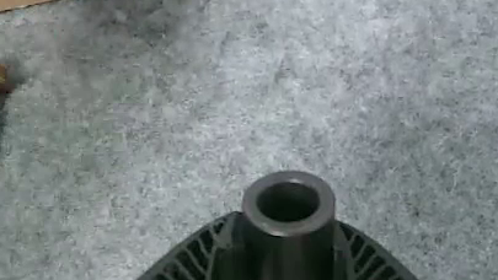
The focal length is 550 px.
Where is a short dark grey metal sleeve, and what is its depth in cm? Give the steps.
Position in the image: (289, 204)
Edges: (247, 255), (332, 255)
Apparent size = 332 - 247 = 85 px
Actual size ≈ 1.8 cm
Distance = focal length × actual size / apparent size = 550 × 1.8 / 85 = 11.6 cm
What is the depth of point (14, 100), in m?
0.248
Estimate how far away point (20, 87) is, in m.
0.250
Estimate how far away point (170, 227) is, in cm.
22.6
